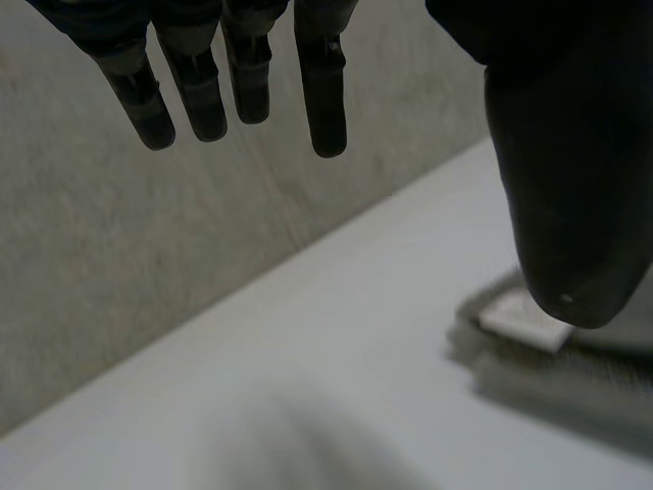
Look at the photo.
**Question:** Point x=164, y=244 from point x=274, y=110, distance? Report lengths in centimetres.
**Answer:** I get 27.3 centimetres.

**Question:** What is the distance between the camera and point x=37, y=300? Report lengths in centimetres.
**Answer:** Approximately 51.0 centimetres.

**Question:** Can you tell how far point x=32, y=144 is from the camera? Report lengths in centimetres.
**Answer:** Roughly 49.6 centimetres.

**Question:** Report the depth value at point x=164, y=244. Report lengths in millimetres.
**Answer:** The camera is 580 millimetres from point x=164, y=244.

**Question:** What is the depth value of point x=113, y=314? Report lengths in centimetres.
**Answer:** 55.4 centimetres.

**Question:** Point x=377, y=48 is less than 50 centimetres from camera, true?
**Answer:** no

